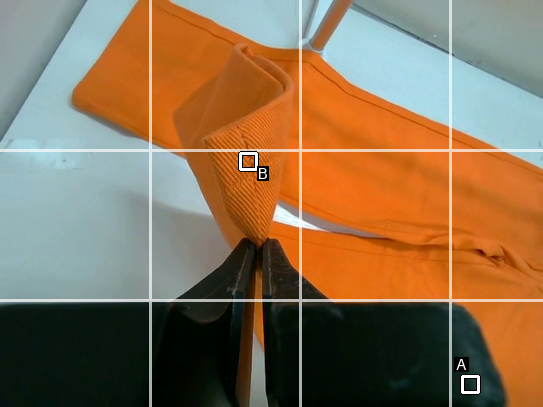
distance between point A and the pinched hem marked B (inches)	4.2
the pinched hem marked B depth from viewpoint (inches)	5.0
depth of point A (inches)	1.2
